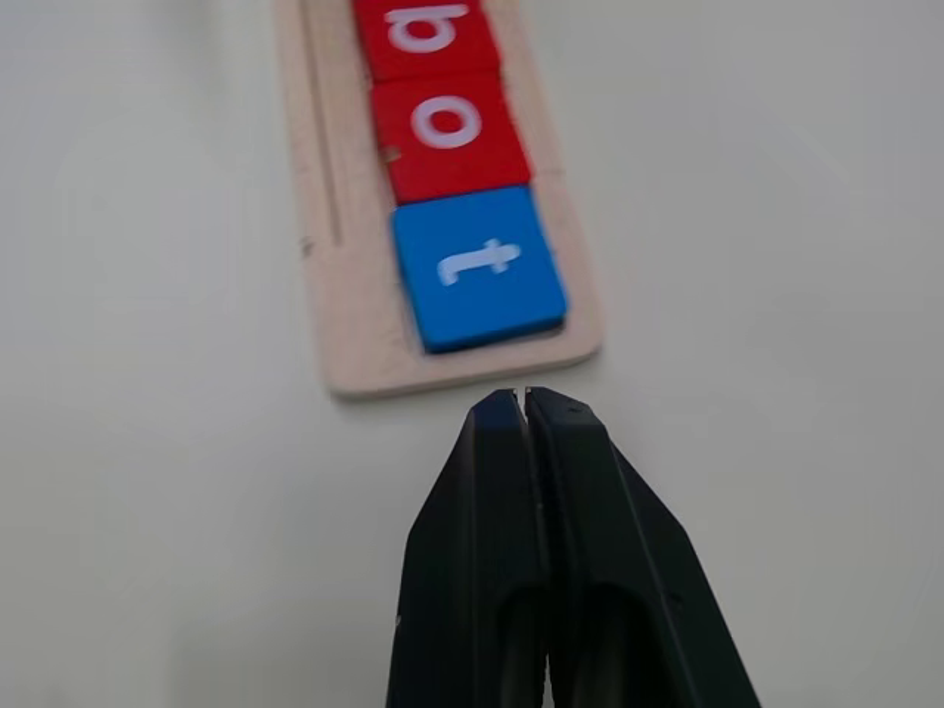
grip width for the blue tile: 3 centimeters
